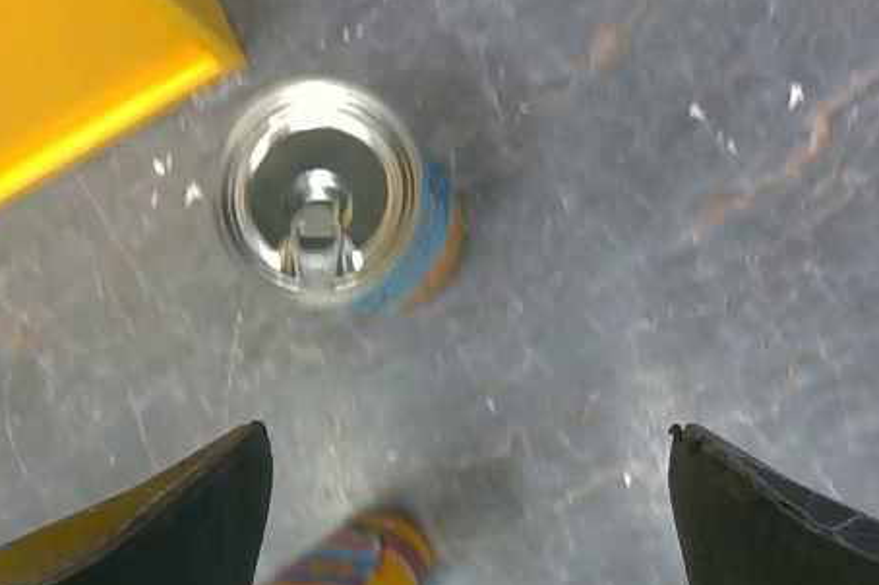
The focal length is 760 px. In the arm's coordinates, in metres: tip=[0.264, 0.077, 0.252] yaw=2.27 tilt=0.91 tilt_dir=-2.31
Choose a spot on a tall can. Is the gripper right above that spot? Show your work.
Tall can: pixel (335, 210)
Where the gripper would land: (544, 403)
Error right in the image ~ -0.073 m
Error up in the image ~ 0.077 m
Image right, in the arm's axes = (cos(yaw), sin(yaw)) = (cos(2.27), sin(2.27)) = (-0.644, 0.765)
Image up, in the arm's axes = (-sin(yaw), cos(yaw)) = (-0.765, -0.644)
Move = error right * image right + error up * image up = -0.073 * (-0.644, 0.765) + 0.077 * (-0.765, -0.644) = (-0.012, -0.105) m
Goal = tip + move = (0.264, 0.077) + (-0.012, -0.105) = (0.252, -0.028) m
Distance to move = sqrt((-0.012)**2 + (-0.105)**2) = 0.106 m
Lined up (within 0.02 m)? 0.106 >= 0.02, so no
